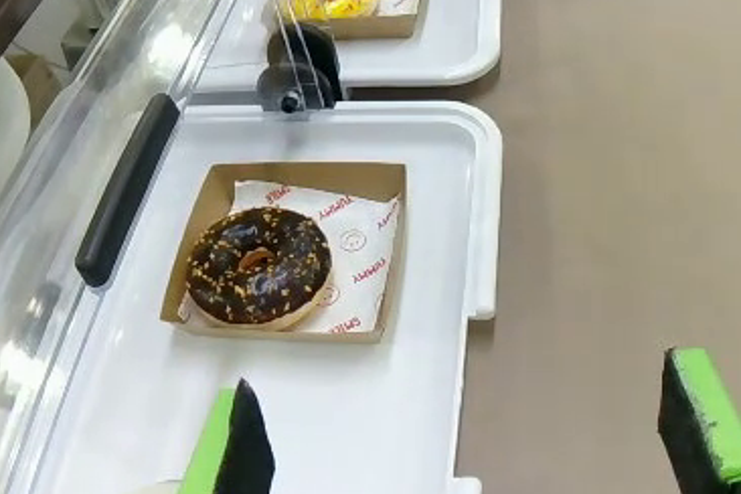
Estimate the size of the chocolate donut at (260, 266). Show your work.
Actual size: about 9.0 cm
Edges: (190, 260), (329, 273)
Apparent size = sqrt((329 - 190)^2 + (273 - 260)^2) = 140 px
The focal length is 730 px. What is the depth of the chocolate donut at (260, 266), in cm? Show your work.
Depth = focal length * actual size / apparent size = 730 * 9.0 / 140 = 46.9 cm
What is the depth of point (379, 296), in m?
0.460
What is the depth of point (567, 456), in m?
0.379
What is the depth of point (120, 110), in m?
0.337
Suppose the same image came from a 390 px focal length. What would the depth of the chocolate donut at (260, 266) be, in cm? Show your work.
Depth = focal length * actual size / apparent size = 390 * 9.0 / 140 = 25.1 cm
